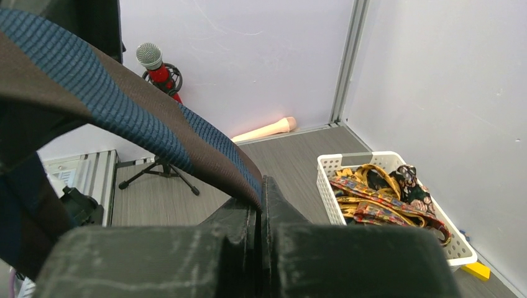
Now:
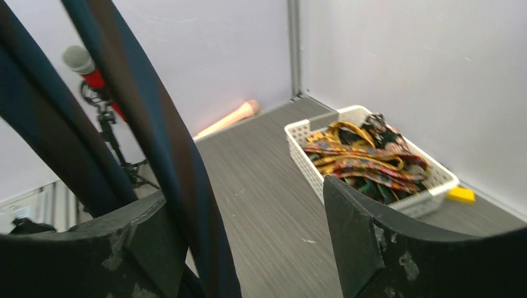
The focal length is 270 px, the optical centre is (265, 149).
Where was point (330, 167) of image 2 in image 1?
[352, 207]
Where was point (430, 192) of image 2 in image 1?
[446, 260]
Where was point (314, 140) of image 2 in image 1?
[342, 176]
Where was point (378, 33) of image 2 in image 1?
[431, 89]
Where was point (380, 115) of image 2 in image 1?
[413, 169]
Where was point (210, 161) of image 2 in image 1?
hidden
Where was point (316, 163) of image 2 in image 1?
[339, 199]
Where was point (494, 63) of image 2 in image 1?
out of view
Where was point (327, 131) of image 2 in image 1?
[357, 169]
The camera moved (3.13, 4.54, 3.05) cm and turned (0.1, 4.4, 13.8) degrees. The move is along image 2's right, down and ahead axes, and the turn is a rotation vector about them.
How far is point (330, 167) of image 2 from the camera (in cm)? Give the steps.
In image 1: (352, 207)
Lens distortion: small
Without the rotation = (352, 207) rotated by (-0.1, -4.4, -13.8) degrees = (341, 187)
Parallax in y = 187 − 167 = 20 px
Pixels from centre = 187 − 149 = 38 px
Depth = (focal length × move down − pixels from centre × move ahead) / parallax = (270 × 4.54 − 38 × 3.05) / 20 = (1225.8 − 115.9) / 20 = 1109.9 / 20 = 55.5 cm
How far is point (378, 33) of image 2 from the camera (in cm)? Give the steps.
In image 1: (431, 89)
Lens distortion: small
Without the rotation = (431, 89) rotated by (-0.1, -4.4, -13.8) degrees = (386, 58)
Parallax in y = 58 − 33 = 25 px
Pixels from centre = 58 − 149 = -91 px
Depth = (focal length × move down − pixels from centre × move ahead) / parallax = (270 × 4.54 − (-91) × 3.05) / 25 = (1225.8 − (-277.55)) / 25 = 1503.35 / 25 = 60.1 cm
